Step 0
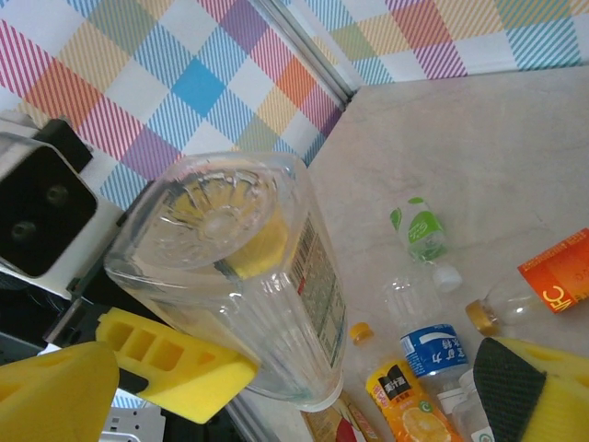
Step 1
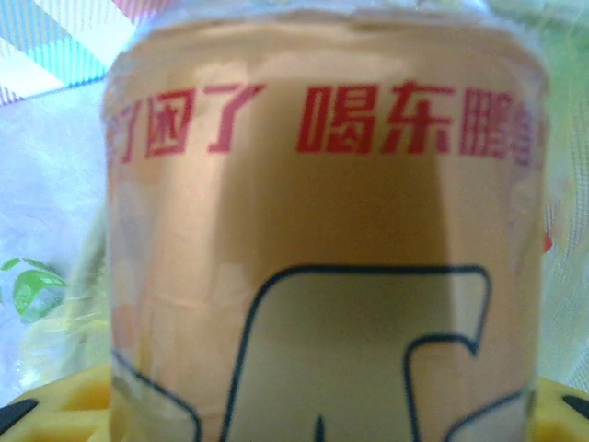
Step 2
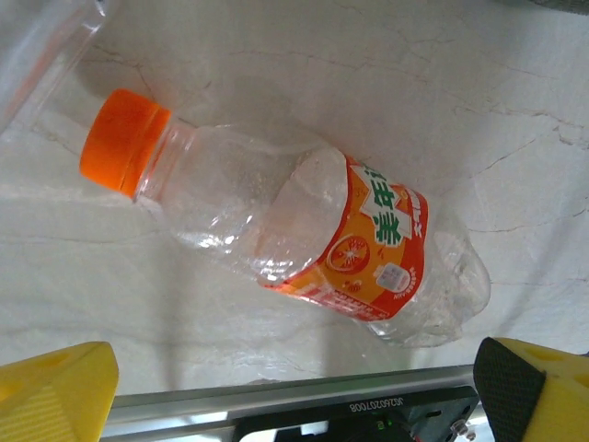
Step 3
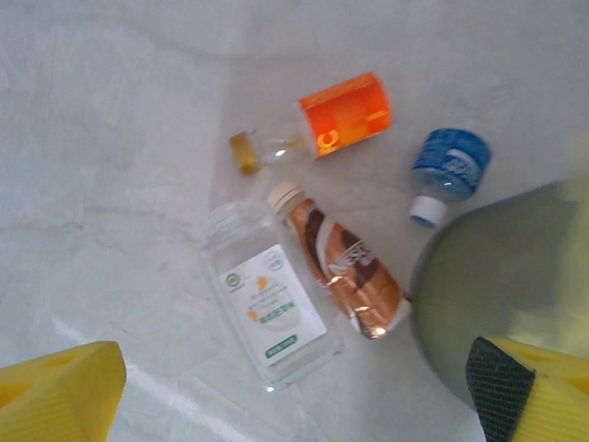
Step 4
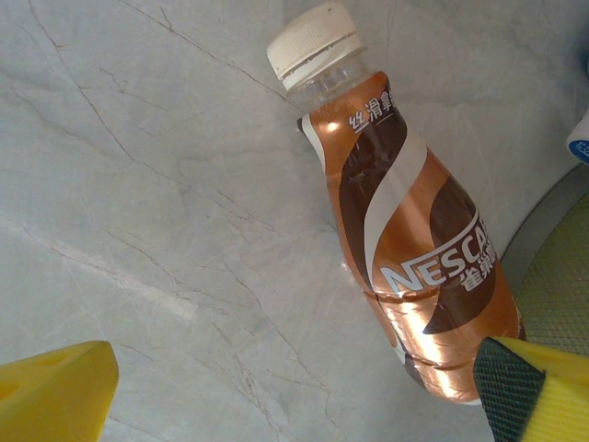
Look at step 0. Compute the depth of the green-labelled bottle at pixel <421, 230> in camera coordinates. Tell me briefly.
About 0.493 metres.
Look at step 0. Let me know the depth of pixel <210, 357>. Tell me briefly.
Looks like 0.131 metres.
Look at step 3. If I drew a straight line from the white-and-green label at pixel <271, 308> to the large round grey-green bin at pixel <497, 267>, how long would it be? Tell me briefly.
Best guess: 0.174 metres.
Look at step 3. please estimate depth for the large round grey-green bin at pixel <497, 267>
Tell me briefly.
About 0.237 metres from the camera.
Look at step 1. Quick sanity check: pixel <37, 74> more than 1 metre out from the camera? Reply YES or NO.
NO.
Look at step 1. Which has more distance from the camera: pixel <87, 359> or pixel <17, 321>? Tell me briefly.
Pixel <17, 321>, I'd say.
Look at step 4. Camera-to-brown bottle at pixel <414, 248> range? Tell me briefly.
0.126 metres from the camera.
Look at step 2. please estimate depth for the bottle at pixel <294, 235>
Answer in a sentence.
Its depth is about 0.104 metres.
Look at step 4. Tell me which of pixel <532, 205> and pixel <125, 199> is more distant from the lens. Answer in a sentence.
Pixel <532, 205> is the more distant one.
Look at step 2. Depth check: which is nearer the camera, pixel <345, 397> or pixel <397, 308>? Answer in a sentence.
Pixel <397, 308> is closer to the camera.
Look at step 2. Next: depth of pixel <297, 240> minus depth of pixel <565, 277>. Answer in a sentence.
Depth difference is -0.155 metres.
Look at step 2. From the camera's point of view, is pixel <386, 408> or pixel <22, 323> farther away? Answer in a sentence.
I think pixel <386, 408>.
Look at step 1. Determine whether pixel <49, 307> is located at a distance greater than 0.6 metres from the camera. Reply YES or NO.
NO.
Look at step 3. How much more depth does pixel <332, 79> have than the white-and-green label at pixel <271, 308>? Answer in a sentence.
It's 0.081 metres farther away.
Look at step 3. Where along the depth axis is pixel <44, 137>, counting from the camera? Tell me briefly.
Depth: 0.356 metres.
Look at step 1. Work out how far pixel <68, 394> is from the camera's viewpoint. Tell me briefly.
Roughly 0.064 metres from the viewpoint.
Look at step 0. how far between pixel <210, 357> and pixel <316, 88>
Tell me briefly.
Roughly 0.882 metres.
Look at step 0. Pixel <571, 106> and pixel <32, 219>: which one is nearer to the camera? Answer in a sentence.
Pixel <32, 219> is nearer the lens.
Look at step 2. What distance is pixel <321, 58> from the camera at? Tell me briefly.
Depth: 0.133 metres.
